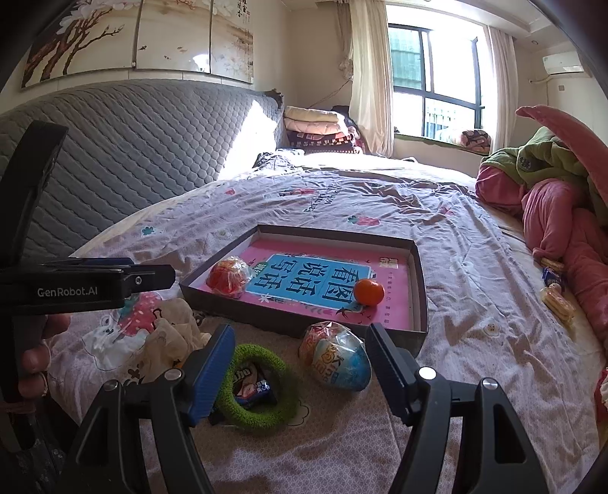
distance the point at (282,146) and the orange at (369,292)
Tell me briefly. If it isn't there, say "absent". Answer: approx 182.2cm
Camera-to-wrapped egg at (336,355) range? Tell me briefly. If it isn't there, say "absent". Answer: About 17.2cm from the camera.
